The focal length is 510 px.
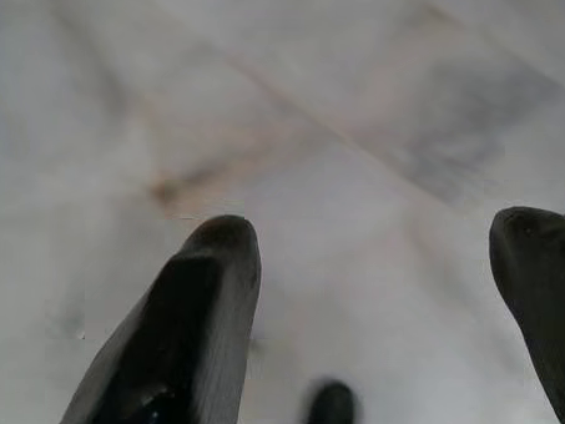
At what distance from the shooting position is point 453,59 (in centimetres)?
75.7

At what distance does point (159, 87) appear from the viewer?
808 millimetres

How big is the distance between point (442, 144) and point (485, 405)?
0.354 metres

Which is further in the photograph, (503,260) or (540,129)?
(540,129)

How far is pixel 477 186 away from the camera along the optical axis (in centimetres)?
68.2

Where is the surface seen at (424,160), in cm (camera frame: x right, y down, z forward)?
(20.4, -7.4, 70.7)

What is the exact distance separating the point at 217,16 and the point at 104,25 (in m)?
0.188

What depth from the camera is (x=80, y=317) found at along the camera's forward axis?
74.6 centimetres

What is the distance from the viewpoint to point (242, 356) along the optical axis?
85 millimetres

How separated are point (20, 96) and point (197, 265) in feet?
2.935

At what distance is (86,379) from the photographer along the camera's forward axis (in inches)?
2.59

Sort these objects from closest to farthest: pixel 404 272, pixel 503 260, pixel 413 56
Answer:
pixel 503 260
pixel 404 272
pixel 413 56

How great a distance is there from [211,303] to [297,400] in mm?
593

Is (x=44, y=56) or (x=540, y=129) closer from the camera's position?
(x=540, y=129)

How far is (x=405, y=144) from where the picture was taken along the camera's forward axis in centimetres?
72.2

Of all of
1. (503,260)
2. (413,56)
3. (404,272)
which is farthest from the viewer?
(413,56)

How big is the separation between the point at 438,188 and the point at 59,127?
0.597 meters

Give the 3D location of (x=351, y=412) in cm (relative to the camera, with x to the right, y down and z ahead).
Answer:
(7.9, 23.0, 57.9)

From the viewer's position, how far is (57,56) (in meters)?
0.843

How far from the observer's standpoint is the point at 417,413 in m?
0.584

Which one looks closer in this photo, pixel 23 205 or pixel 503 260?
pixel 503 260

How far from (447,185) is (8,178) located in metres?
0.677

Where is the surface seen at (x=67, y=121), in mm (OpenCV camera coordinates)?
(-340, -144, 824)
